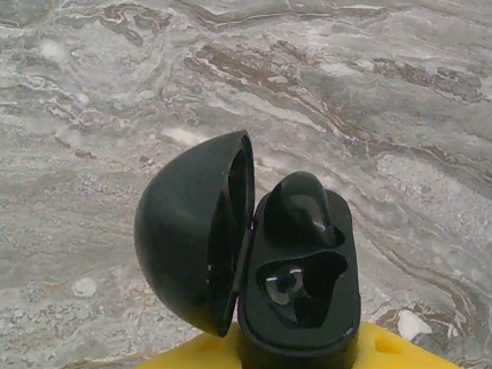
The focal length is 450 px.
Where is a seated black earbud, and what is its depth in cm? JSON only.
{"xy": [297, 209], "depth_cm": 8.5}
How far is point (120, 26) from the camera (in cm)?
33.4
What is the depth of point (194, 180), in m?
0.075
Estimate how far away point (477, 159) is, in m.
0.371
